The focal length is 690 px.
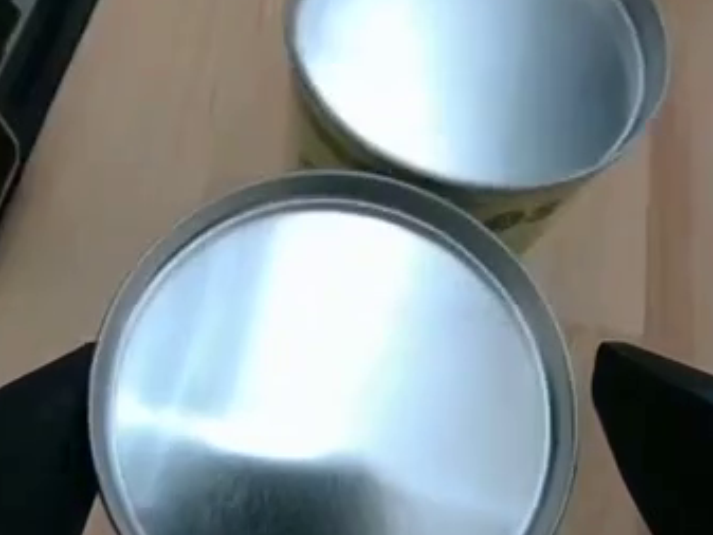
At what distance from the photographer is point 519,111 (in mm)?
117

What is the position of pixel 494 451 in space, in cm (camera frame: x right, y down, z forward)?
(1.8, 2.4, 9.2)

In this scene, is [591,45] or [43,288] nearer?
[591,45]

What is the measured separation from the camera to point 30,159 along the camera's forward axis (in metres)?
0.203

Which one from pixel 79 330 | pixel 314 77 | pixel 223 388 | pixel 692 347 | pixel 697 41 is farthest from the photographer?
pixel 697 41

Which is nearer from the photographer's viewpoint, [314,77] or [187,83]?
[314,77]

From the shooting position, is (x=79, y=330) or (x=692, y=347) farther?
(x=692, y=347)

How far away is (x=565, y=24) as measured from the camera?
125 mm

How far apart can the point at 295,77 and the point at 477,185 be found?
0.037 m

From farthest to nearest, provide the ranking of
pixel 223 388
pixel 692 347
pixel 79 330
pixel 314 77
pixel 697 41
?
pixel 697 41 → pixel 692 347 → pixel 79 330 → pixel 314 77 → pixel 223 388

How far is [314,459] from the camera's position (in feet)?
0.288

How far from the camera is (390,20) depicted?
0.121 m

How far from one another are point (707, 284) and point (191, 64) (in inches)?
7.01

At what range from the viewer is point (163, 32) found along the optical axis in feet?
0.746

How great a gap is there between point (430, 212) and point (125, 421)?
0.051 metres

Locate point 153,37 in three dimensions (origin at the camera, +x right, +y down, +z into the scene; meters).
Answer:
(-0.069, -0.078, 0.226)

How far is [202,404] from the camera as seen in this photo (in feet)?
0.289

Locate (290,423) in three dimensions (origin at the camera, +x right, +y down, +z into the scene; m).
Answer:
(-0.009, 0.020, 0.089)

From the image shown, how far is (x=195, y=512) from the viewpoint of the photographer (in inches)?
3.27

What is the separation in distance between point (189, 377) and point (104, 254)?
0.393 feet

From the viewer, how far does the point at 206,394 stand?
0.291ft
